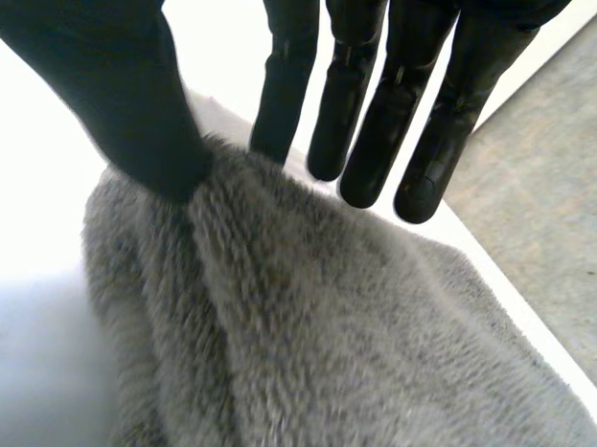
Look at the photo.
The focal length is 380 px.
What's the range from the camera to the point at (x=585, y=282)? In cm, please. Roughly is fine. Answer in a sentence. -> In camera coordinates, the point at (x=585, y=282) has a depth of 56 cm.
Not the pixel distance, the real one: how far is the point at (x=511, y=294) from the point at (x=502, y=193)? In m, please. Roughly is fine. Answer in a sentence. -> Measured point to point, the point at (x=511, y=294) and the point at (x=502, y=193) are 0.21 m apart.
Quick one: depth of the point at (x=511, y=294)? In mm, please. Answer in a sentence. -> The point at (x=511, y=294) lies at roughly 597 mm from the camera.
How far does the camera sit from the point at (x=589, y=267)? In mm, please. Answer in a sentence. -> Looking through the camera, the point at (x=589, y=267) is about 566 mm away.
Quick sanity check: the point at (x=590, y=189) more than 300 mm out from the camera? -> yes
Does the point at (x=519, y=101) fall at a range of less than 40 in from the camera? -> yes
